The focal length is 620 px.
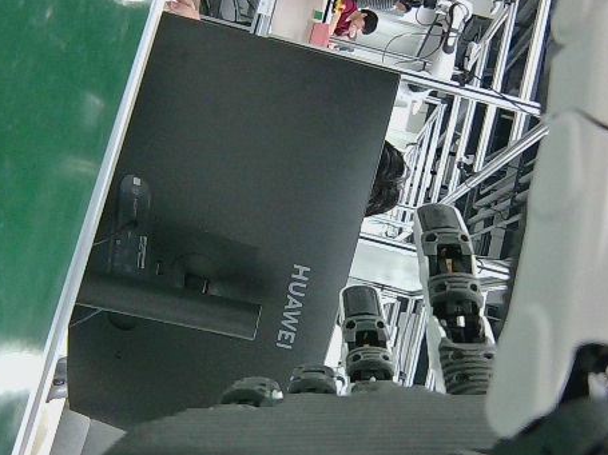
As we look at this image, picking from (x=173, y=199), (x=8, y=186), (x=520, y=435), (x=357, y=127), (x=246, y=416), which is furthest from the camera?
(x=173, y=199)

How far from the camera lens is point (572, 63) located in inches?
3.04

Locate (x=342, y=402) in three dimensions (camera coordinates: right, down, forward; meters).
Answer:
(0.006, 0.029, 0.102)

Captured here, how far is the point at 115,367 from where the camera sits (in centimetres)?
77.5

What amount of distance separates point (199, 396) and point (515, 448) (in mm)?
722

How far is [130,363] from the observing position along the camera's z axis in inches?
30.14

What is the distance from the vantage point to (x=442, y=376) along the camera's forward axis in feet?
0.56

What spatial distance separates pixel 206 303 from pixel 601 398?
58.1cm

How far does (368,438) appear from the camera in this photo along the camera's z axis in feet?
0.29

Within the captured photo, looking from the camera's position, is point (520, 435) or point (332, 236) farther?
point (332, 236)

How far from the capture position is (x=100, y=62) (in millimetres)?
240

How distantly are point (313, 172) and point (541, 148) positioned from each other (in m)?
0.56

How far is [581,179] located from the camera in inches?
2.84

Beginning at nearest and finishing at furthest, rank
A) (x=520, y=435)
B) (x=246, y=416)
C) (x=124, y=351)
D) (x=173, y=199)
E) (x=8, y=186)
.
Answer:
(x=520, y=435) → (x=246, y=416) → (x=8, y=186) → (x=173, y=199) → (x=124, y=351)

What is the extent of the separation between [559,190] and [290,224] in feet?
1.91

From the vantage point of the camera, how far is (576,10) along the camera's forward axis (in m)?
0.08

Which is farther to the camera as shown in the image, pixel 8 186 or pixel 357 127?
pixel 357 127

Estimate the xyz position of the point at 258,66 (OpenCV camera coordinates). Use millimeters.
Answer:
(-44, -158, 611)

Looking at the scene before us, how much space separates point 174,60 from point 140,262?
22.9 centimetres

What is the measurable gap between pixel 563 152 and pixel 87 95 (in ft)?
0.65

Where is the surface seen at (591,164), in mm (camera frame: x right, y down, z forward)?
(34, -7, 72)

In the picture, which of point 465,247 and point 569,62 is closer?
point 569,62

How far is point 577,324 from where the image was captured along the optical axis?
69 millimetres
